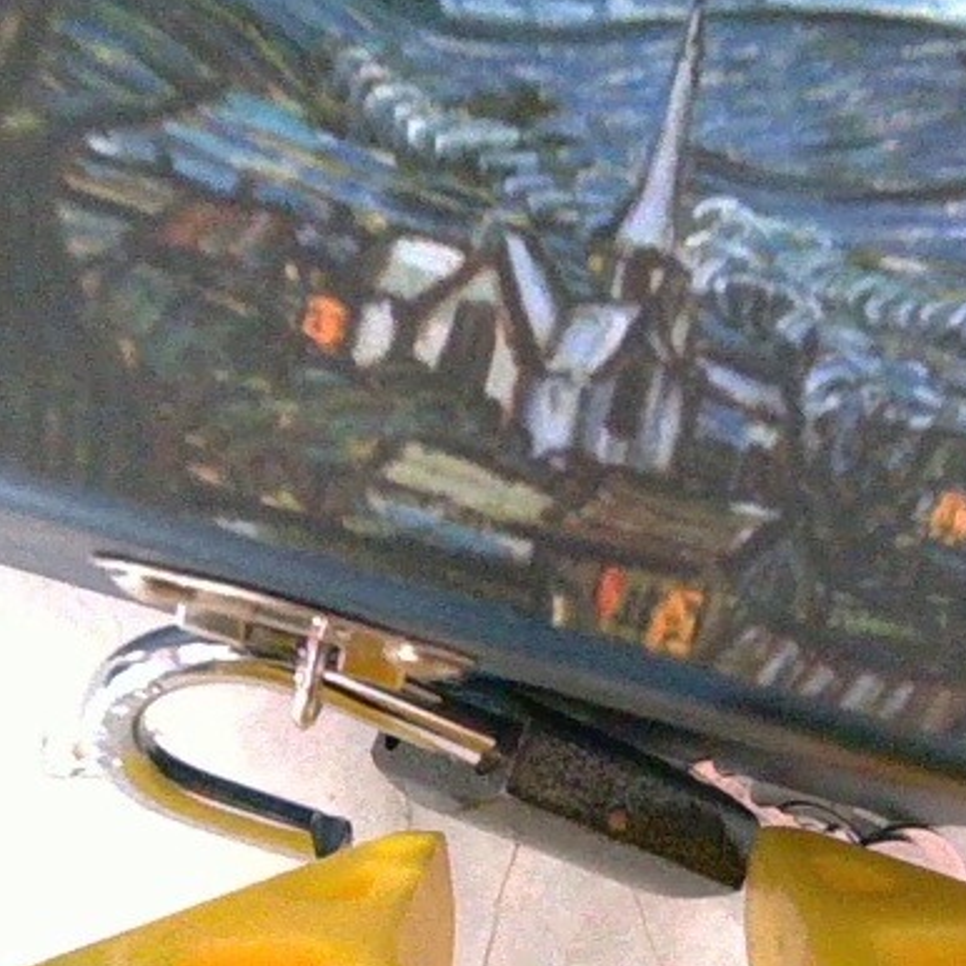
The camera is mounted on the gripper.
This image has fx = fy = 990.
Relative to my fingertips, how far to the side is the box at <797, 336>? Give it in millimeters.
Right: 11 millimeters.

